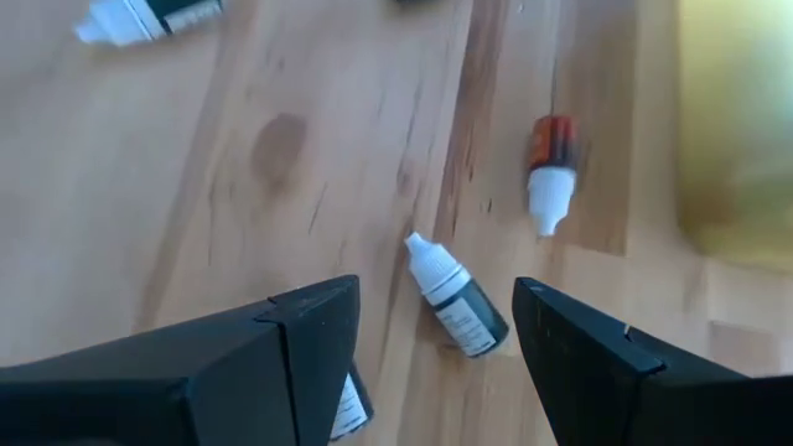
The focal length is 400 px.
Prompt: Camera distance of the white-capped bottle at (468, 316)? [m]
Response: 0.14 meters.

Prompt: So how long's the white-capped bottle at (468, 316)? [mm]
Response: 48 millimeters.

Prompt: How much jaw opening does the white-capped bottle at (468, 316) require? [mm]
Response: 17 millimeters.

